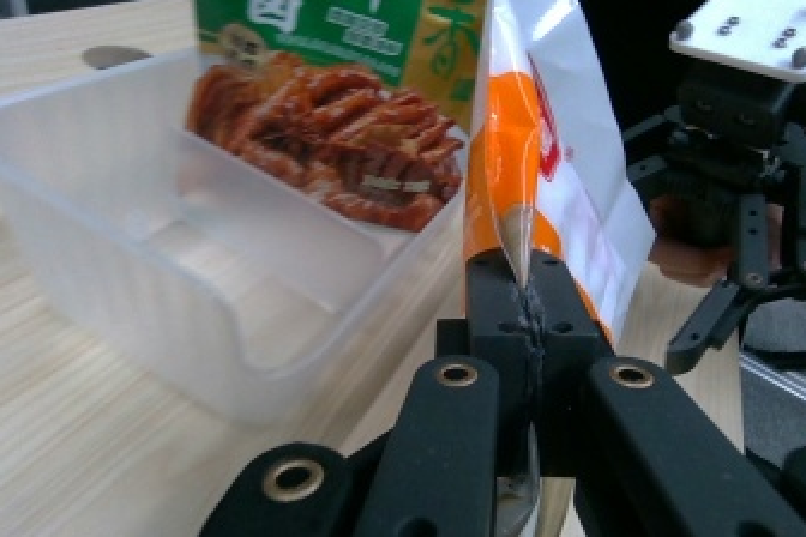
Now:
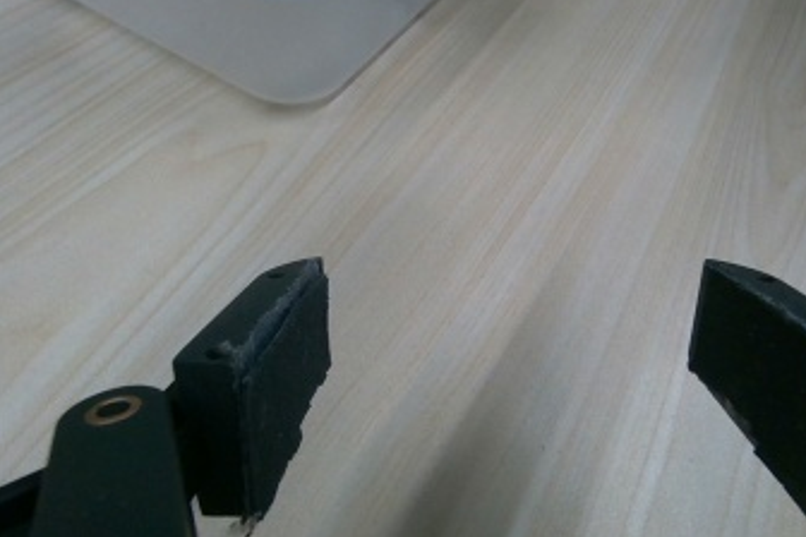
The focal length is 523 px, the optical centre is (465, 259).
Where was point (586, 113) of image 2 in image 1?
hidden
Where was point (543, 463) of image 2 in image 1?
out of view
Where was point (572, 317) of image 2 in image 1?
out of view
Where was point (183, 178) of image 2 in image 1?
[157, 497]
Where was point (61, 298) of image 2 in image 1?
out of view
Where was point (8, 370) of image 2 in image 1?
out of view
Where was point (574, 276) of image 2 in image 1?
out of view
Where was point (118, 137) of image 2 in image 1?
[101, 457]
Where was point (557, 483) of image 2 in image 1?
out of view
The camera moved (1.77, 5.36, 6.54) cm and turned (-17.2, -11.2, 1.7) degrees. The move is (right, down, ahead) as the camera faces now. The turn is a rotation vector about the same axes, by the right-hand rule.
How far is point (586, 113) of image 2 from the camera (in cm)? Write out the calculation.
In image 1: hidden, so can't triangulate
Estimated depth ≈ 20.4 cm
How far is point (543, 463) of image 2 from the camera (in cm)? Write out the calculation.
In image 1: out of view, so can't triangulate
Estimated depth ≈ 13.8 cm
